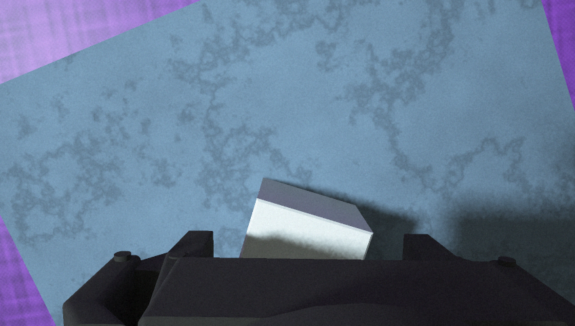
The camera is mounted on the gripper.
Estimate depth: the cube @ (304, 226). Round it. Around 16 centimetres.
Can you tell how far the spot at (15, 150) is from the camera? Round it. Around 20 centimetres.
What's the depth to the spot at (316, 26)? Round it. Around 19 centimetres.
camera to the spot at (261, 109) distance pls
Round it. Around 20 centimetres.
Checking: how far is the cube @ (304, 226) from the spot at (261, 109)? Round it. Around 6 centimetres.
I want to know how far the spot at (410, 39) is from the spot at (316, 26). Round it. Around 4 centimetres.
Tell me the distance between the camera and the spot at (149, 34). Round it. Around 19 centimetres.
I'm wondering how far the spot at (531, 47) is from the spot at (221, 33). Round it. Around 14 centimetres.
